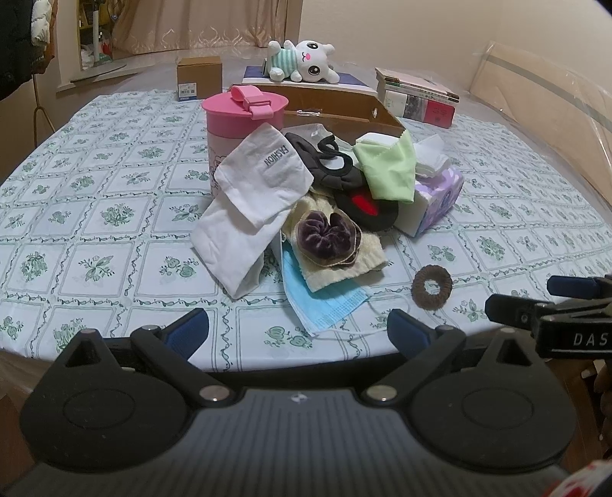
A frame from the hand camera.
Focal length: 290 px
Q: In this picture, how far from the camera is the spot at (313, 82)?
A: Roughly 25.7 inches
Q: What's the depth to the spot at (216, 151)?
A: Roughly 10.9 inches
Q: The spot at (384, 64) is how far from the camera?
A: Roughly 54.0 inches
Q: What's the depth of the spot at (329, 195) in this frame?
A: Roughly 12.3 inches
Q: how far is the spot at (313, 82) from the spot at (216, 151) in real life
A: Roughly 19.9 inches
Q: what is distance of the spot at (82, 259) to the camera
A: Roughly 9.9 inches
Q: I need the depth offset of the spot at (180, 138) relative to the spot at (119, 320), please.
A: Roughly 10.2 inches
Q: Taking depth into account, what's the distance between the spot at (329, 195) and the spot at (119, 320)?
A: Roughly 9.9 inches
